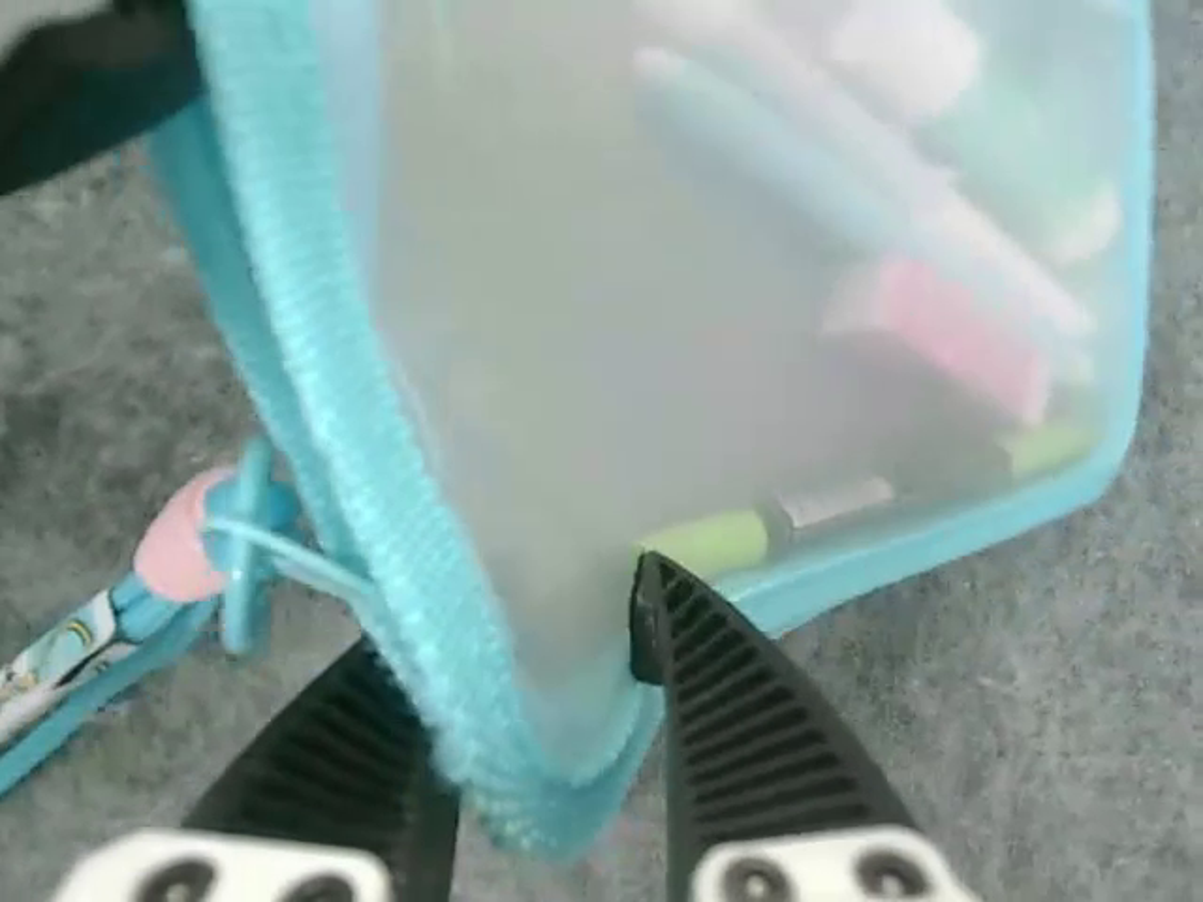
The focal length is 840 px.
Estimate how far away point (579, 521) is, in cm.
17.3
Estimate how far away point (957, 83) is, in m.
0.22
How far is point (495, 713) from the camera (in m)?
0.10
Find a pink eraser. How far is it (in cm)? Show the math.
Pixel: (899, 301)
Opposite edges: (935, 369), (970, 294)
Apparent size = √((970 - 935)² + (369 - 294)²) = 83 px
Real size ≈ 2.2 cm
Depth = focal length × real size / apparent size = 840 × 2.2 / 83 = 22.3 cm
